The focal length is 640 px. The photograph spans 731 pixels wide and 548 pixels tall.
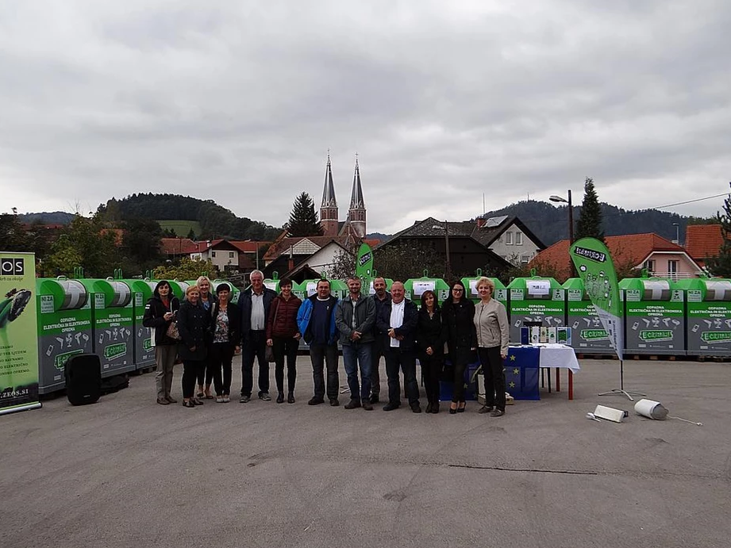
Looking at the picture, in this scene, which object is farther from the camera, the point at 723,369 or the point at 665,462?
the point at 723,369

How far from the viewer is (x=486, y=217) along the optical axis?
249 feet

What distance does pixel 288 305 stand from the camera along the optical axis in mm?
8939

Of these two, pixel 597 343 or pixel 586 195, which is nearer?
pixel 597 343

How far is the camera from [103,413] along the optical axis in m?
8.64

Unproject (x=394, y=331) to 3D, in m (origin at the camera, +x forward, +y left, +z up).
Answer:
(8.31, -0.38, -0.75)

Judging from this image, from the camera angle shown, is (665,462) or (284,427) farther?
(284,427)

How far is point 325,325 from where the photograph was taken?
8.80 metres

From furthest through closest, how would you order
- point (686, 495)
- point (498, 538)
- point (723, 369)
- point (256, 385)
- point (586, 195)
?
point (586, 195) > point (723, 369) > point (256, 385) > point (686, 495) > point (498, 538)

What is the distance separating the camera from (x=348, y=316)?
28.4ft

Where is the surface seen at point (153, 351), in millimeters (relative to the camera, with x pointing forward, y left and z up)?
(13434, 4451, -1635)

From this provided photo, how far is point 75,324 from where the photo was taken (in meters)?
10.4

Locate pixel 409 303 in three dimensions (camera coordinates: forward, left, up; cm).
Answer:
(848, -59, -39)

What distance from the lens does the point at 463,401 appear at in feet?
28.2

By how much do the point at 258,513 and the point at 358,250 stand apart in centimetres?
783

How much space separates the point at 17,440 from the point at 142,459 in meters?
1.91

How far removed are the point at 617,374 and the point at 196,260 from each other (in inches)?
1299

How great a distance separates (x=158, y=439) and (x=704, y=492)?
5411 mm

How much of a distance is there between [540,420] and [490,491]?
297 cm

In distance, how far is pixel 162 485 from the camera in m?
5.51

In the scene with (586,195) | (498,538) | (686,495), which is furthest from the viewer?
(586,195)

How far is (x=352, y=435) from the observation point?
7.24 metres

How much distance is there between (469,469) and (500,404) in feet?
8.14
